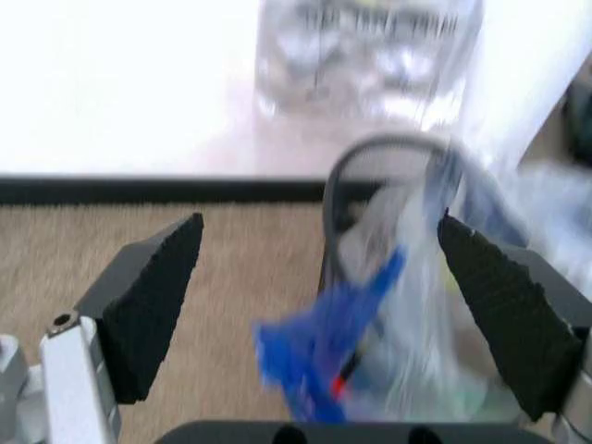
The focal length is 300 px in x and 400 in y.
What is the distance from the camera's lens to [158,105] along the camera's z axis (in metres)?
0.467

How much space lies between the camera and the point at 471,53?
1.470ft

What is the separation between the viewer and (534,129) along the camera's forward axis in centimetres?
65.2

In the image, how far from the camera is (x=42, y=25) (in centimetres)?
38.3

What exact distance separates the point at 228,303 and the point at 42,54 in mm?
368

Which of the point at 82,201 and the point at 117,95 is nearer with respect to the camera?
the point at 117,95

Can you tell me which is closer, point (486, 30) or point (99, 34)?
point (99, 34)

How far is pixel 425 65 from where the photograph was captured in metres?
0.435

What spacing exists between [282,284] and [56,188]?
1.337ft

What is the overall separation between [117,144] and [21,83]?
12.8 centimetres

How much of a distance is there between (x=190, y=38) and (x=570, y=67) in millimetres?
705

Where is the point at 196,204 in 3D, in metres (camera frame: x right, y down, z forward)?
(-0.191, -0.028, 0.583)

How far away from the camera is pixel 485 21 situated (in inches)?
19.42

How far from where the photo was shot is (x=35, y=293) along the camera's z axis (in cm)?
44.5

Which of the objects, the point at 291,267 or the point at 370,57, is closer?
the point at 370,57

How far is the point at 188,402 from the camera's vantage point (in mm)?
405

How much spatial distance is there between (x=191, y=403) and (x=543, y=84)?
767mm

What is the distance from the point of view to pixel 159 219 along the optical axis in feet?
1.821

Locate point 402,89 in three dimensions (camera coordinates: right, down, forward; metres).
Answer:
(0.164, -0.153, 0.451)

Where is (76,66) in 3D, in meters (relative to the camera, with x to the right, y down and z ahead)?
(-0.306, -0.166, 0.416)

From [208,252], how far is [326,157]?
0.256 meters
